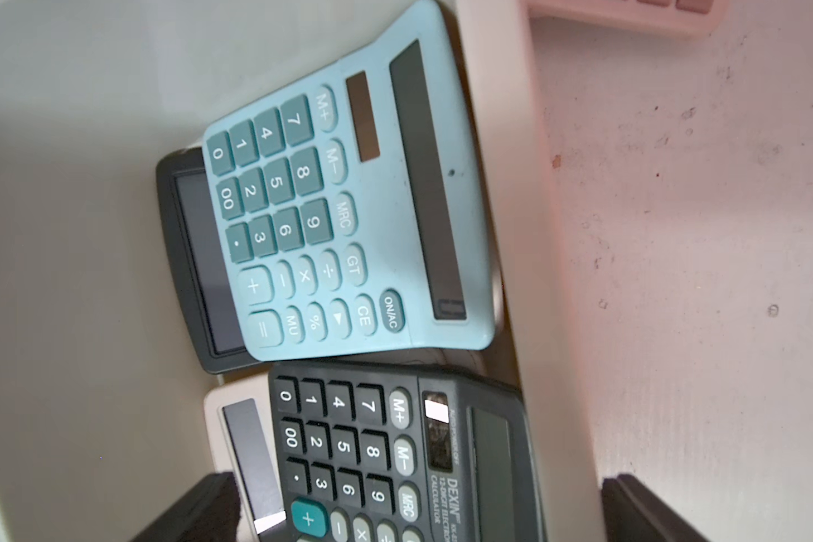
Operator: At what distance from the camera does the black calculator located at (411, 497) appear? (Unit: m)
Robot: Seen from the camera, the black calculator located at (411, 497) lies at a depth of 0.166m.
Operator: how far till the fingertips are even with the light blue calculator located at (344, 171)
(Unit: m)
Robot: The fingertips would draw level with the light blue calculator located at (344, 171) after a forward move of 0.098m.
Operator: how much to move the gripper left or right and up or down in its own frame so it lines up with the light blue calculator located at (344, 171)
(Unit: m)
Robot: To line the gripper up with the light blue calculator located at (344, 171) in its own frame, it should move 0.035m left and 0.057m up.
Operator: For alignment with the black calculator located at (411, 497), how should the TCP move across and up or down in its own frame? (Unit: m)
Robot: In the gripper frame, pointing the fingers straight at the black calculator located at (411, 497) calls for a shift of 0.007m left and 0.065m down.
